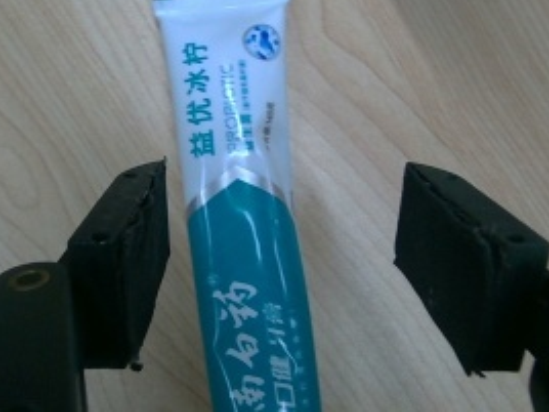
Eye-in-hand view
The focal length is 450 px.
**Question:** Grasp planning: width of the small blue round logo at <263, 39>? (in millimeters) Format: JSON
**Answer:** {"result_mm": 12}

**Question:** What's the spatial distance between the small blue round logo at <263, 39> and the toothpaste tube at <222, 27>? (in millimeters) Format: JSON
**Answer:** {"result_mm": 14}

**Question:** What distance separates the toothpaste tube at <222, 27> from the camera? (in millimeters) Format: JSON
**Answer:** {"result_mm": 144}

